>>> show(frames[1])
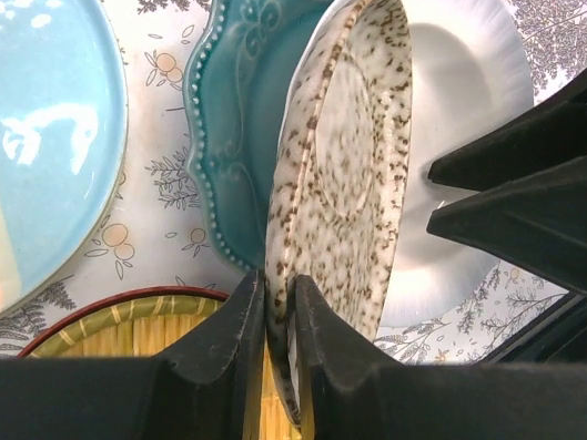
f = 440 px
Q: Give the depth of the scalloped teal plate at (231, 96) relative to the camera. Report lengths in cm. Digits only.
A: 19.3
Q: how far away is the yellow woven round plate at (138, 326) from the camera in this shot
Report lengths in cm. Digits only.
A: 20.9
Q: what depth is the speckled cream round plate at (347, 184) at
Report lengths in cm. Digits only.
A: 18.8
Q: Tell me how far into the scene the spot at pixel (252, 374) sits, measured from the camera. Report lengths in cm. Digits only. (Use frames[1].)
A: 9.4
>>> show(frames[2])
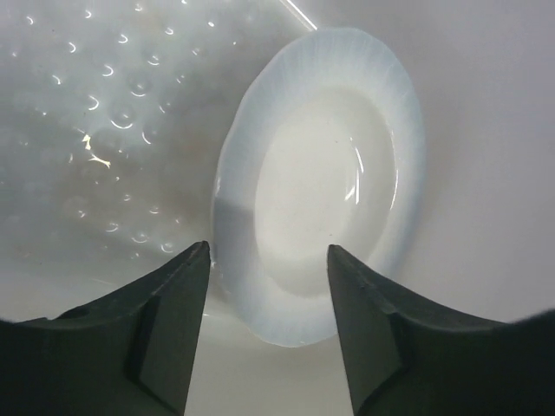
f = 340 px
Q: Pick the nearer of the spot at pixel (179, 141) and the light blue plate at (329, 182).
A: spot at pixel (179, 141)
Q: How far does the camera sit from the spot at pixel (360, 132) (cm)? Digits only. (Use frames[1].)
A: 19.7
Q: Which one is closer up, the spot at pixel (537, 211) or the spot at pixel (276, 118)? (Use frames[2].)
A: spot at pixel (276, 118)
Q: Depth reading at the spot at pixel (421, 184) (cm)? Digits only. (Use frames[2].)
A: 24.6
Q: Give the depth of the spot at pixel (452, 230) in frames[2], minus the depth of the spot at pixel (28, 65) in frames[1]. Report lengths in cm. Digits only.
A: 5.1
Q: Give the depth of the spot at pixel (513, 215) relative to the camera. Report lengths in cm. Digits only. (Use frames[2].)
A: 21.1
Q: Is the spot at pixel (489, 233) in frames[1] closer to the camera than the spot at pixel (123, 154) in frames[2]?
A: Nope.
